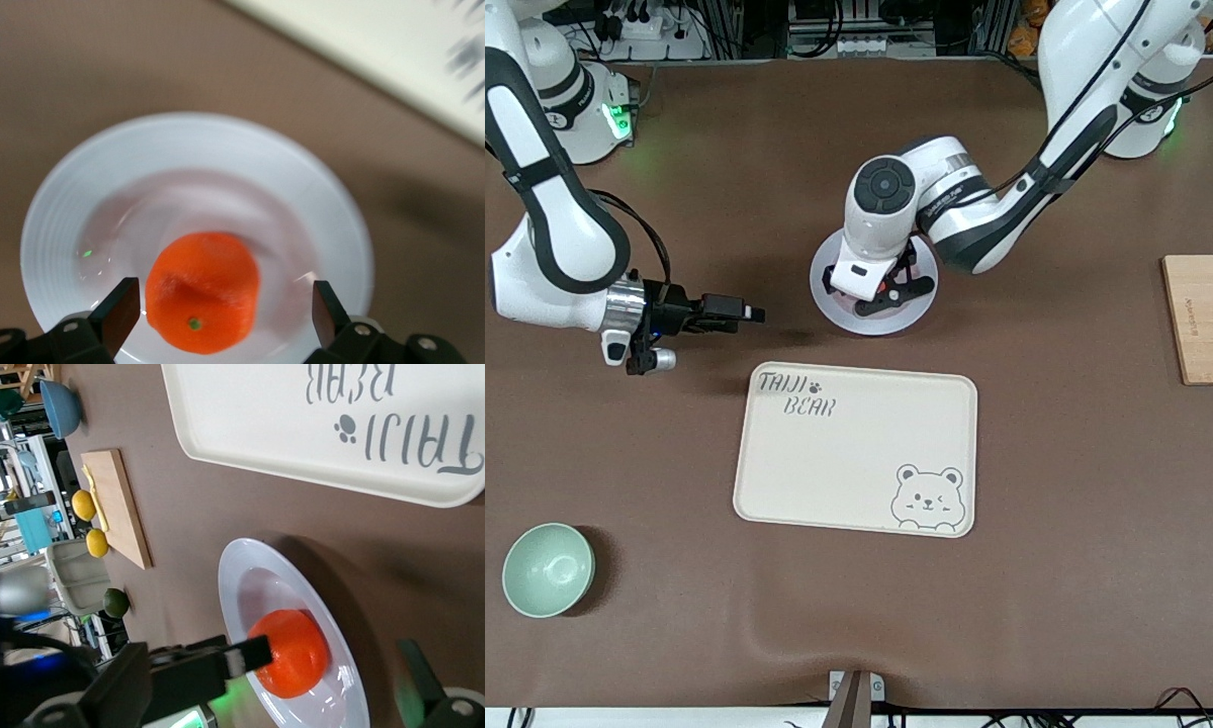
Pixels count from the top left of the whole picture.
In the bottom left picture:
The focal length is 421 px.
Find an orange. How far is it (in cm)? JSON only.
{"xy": [288, 652], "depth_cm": 34.3}
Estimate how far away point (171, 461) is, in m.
0.566
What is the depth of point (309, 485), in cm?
33.1
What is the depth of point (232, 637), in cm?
46.9
